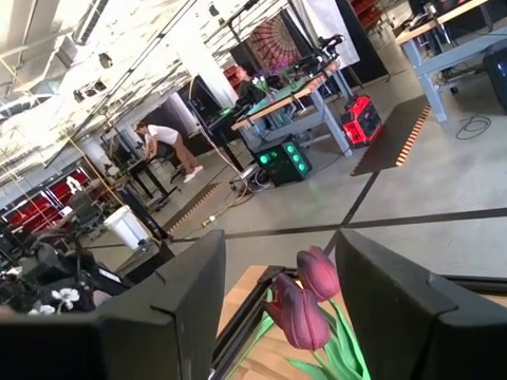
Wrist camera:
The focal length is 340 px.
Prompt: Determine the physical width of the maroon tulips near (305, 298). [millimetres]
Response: 38 mm

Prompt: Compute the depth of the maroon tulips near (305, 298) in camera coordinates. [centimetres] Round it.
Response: 26 cm

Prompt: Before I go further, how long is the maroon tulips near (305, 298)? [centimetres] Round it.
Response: 7 cm

